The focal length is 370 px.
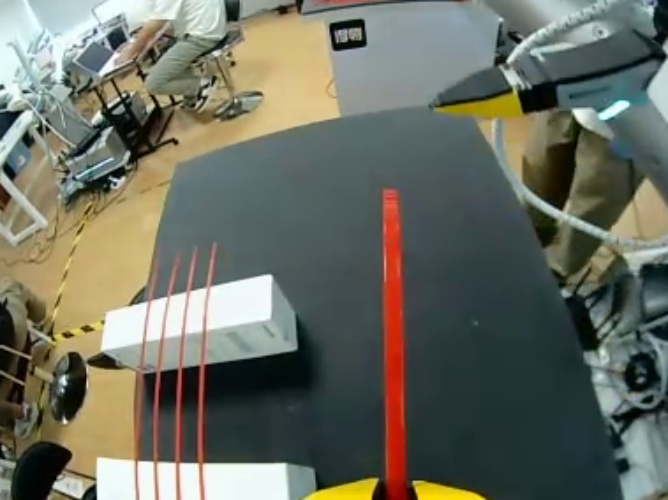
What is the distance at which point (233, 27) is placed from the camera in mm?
2067

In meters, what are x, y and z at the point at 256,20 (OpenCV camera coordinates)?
(-1.059, -2.849, 3.896)

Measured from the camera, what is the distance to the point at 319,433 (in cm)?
43.6

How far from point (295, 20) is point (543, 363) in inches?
167.67

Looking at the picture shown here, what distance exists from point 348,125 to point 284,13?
13.441 feet

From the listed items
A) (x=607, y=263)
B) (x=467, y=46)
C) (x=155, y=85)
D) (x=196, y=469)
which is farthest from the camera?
(x=155, y=85)

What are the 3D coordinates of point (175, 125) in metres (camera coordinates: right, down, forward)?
(-1.246, -0.999, 2.615)

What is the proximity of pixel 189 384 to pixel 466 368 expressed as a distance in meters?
0.405

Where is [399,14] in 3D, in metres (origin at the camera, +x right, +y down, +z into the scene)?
(0.229, -1.078, 1.427)

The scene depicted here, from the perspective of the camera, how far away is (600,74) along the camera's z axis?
142 mm

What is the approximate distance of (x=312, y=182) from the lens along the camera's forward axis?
707mm

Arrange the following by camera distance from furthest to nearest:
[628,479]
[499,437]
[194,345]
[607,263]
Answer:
[607,263], [628,479], [194,345], [499,437]

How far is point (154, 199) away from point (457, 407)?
7.217ft

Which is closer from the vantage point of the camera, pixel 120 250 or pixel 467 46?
pixel 467 46

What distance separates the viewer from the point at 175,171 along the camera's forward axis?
2.749 feet

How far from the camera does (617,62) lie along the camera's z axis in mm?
131

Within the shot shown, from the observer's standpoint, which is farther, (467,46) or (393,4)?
(467,46)

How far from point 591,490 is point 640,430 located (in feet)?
2.778

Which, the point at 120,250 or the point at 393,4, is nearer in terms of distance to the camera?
the point at 393,4

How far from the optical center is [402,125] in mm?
766

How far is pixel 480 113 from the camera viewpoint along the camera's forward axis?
189mm

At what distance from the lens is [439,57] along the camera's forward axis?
1600 millimetres

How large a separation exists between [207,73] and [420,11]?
4.807ft
